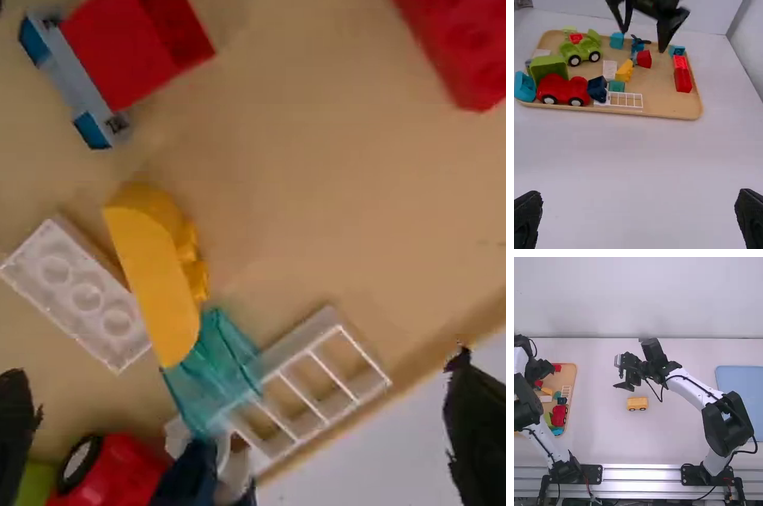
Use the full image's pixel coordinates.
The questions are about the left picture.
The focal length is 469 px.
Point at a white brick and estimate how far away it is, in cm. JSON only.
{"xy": [79, 293], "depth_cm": 18.4}
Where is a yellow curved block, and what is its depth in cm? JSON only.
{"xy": [153, 279], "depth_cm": 16.2}
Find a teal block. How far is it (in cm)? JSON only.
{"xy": [215, 377], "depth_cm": 18.7}
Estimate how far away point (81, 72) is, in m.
0.151
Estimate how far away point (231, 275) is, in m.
0.196
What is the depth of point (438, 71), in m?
0.169
